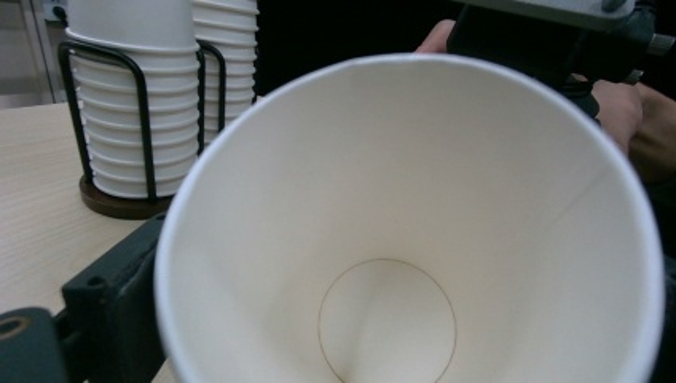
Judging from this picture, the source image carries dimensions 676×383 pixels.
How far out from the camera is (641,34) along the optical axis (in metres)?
0.11

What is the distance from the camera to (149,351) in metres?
0.07

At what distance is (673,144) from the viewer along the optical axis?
18.6cm

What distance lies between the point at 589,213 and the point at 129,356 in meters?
0.09

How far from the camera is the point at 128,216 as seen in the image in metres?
0.28

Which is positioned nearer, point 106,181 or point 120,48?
point 120,48

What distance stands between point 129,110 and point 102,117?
0.02 m

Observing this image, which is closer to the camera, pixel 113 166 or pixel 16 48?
pixel 113 166

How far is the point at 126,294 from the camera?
2.39 inches

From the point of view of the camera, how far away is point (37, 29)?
4.312 feet

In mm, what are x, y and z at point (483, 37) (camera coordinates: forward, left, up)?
(120, -51, 54)

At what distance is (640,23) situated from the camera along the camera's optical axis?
10.6cm

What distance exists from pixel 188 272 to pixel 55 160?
0.38 m

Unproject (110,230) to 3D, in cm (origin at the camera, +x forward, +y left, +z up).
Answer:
(26.8, 17.7, -3.0)

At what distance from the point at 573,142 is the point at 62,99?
1905 mm

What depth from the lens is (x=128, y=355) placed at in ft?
0.20

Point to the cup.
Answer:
[415, 240]

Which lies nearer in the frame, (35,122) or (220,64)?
(220,64)
